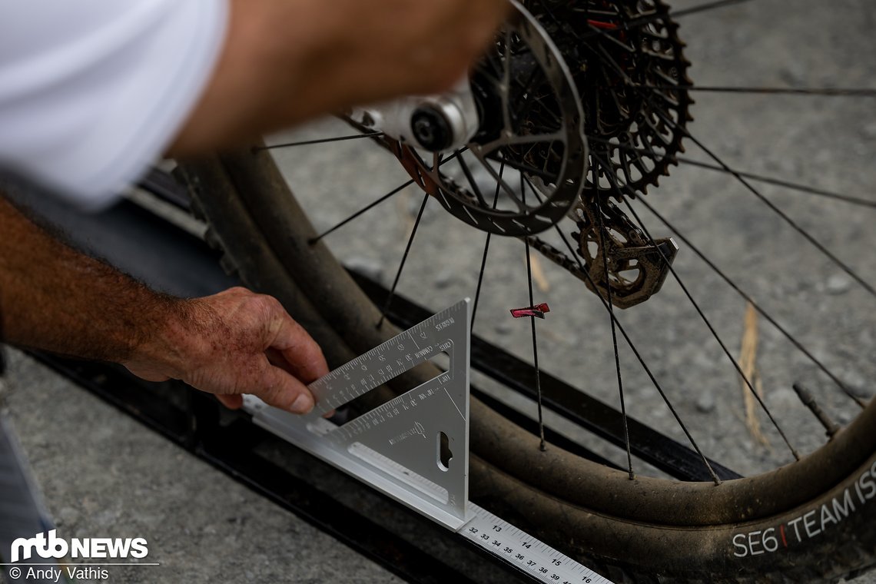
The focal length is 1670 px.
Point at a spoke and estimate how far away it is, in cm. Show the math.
Location: (612, 317)
Edges: (595, 164), (630, 477)
Size in the image = √((630 - 595)² + (477 - 164)²) = 315 px
True size ≈ 23.9 cm
Distance = focal length × true size / size in the image = 1670 × 23.9 / 315 = 126.7 cm
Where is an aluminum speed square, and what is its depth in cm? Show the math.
Location: (399, 425)
Edges: (256, 423), (468, 402)
Size in the image = √((468 - 256)² + (423 - 402)²) = 213 px
True size ≈ 17.1 cm
Distance = focal length × true size / size in the image = 1670 × 17.1 / 213 = 134.1 cm
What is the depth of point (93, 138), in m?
0.92
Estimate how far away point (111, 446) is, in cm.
155.2
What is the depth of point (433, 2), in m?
0.98
